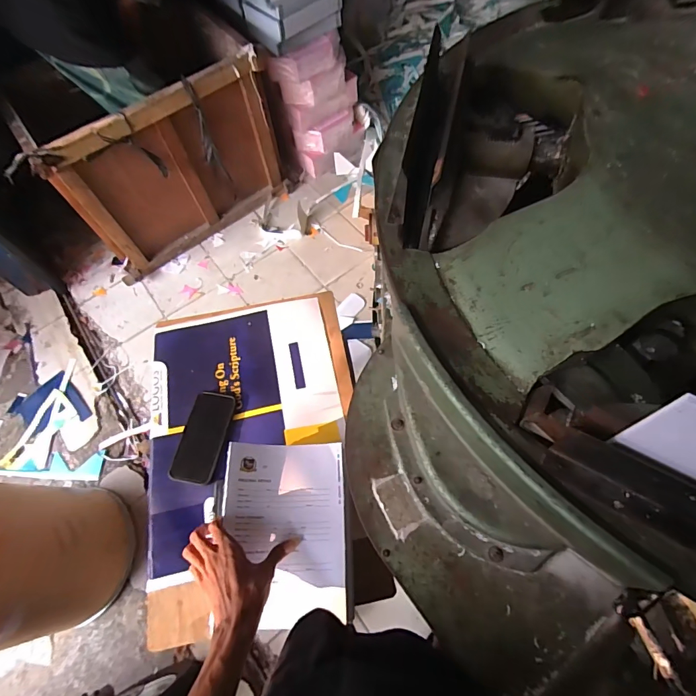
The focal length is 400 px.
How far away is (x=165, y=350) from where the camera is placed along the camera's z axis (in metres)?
0.888

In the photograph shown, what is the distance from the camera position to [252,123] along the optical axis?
5.475 ft

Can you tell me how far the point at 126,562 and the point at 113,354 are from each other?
0.799 m

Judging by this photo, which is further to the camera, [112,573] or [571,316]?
[112,573]

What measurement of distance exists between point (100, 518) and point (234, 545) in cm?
96.5

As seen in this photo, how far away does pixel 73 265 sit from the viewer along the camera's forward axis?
187.5 centimetres

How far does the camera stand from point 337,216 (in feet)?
6.315

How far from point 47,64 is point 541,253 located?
1763 mm

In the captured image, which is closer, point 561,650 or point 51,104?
point 561,650

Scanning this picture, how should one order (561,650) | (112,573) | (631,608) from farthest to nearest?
(112,573) → (631,608) → (561,650)

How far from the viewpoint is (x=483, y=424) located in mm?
460

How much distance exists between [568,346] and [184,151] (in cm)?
158.1

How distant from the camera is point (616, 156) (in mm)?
545

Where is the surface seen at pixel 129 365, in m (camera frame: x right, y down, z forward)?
(-0.887, 0.071, 1.636)

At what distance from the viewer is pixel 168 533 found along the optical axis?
72.1 cm

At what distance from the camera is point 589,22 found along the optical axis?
0.801 meters

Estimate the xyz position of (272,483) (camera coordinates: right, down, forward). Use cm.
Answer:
(-11.8, 21.3, 63.3)

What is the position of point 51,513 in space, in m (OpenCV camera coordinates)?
(-0.813, 0.452, 1.105)

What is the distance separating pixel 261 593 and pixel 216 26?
77.65 inches

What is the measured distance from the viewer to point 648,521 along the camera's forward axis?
0.415 m

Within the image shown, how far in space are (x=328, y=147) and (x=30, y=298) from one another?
60.25 inches

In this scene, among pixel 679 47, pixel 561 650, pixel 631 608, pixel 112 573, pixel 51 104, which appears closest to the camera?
pixel 561 650
